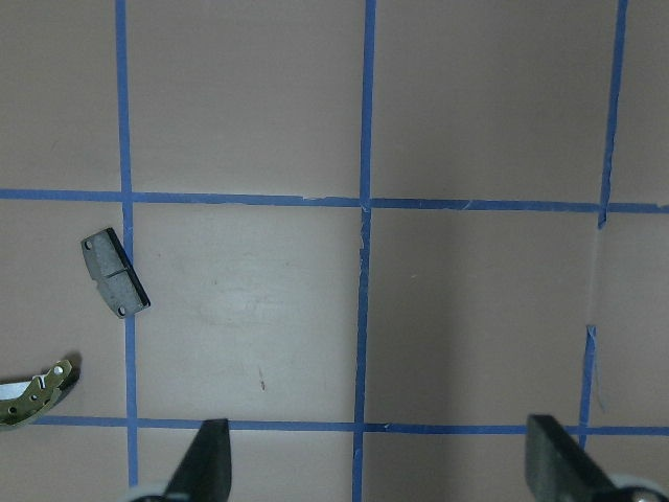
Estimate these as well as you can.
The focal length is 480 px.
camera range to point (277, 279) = 50 cm.
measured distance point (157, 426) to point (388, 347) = 26 cm.
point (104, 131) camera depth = 48 cm.
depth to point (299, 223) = 49 cm.
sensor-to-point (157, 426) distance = 52 cm.
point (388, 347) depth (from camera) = 51 cm.
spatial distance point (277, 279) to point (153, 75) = 23 cm.
